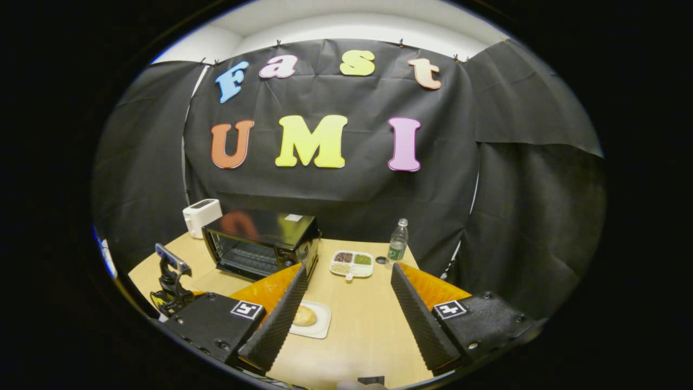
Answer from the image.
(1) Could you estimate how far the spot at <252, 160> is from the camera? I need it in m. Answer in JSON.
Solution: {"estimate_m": 0.836}
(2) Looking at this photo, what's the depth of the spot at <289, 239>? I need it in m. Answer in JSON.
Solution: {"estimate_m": 0.450}
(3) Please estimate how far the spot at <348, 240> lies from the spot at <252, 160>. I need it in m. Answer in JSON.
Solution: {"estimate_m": 0.734}
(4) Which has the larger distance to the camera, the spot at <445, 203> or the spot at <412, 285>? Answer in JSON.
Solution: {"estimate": "spot at <445, 203>"}
